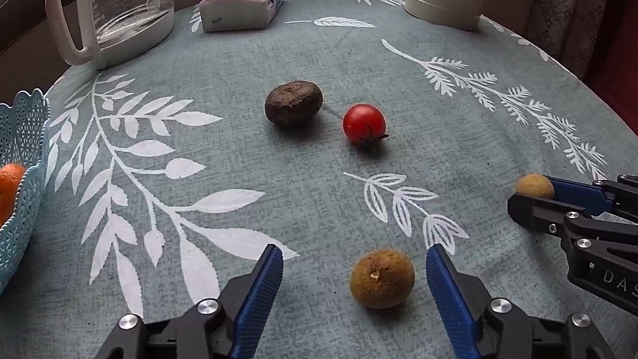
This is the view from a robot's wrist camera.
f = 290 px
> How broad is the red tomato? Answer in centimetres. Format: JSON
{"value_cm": 2.6}
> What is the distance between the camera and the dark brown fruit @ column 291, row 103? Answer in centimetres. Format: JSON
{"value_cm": 17.8}
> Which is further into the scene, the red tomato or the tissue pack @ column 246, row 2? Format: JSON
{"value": "tissue pack"}
